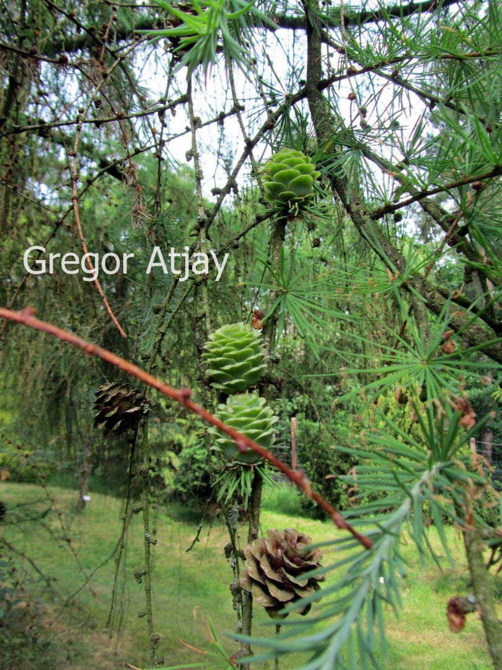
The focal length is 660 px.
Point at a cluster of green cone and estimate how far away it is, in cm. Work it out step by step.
Position in the image: (237, 378)
Edges: (232, 324), (248, 463)
Span in pixels = √((248 - 232)² + (463 - 324)²) = 140 px
Physical span ≈ 4.9 cm
Depth = focal length × physical span / span in pixels = 660 × 4.9 / 140 = 23.1 cm
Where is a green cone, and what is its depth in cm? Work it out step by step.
Position in the image: (246, 424)
Edges: (233, 461), (256, 391)
Span in pixels = √((256 - 233)² + (461 - 391)²) = 74 px
Physical span ≈ 2.5 cm
Depth = focal length × physical span / span in pixels = 660 × 2.5 / 74 = 22.3 cm
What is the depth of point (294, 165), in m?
0.266
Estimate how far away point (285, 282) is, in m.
0.252
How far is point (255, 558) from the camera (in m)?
0.204
